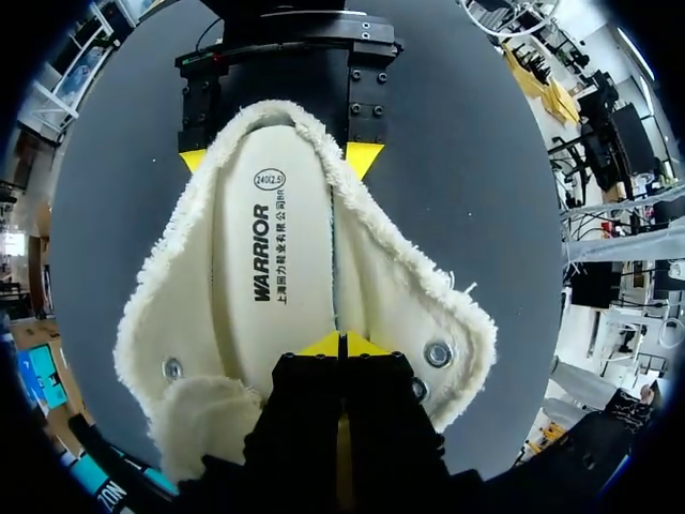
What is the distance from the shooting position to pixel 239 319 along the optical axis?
101 millimetres

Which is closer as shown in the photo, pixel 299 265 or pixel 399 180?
pixel 299 265

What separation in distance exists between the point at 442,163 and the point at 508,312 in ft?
0.46

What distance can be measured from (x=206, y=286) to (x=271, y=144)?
0.252 feet

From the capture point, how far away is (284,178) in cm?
10.6

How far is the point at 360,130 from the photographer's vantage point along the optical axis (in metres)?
0.10

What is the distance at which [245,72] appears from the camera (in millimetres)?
135

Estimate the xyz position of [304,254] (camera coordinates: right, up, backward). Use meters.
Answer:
(-0.020, -0.001, -0.110)

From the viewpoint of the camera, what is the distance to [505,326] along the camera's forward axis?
15.5cm

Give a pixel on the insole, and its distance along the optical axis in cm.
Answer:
[278,267], 10.9 cm

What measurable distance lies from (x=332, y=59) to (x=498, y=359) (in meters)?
0.31

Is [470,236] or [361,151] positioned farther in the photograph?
[470,236]

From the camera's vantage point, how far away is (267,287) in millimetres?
107

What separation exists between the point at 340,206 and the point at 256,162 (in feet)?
0.17

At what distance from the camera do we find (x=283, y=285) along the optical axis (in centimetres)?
10.9

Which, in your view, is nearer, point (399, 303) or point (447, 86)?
point (399, 303)

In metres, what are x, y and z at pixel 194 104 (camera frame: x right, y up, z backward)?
(-0.087, 0.085, -0.088)

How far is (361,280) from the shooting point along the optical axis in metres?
0.10
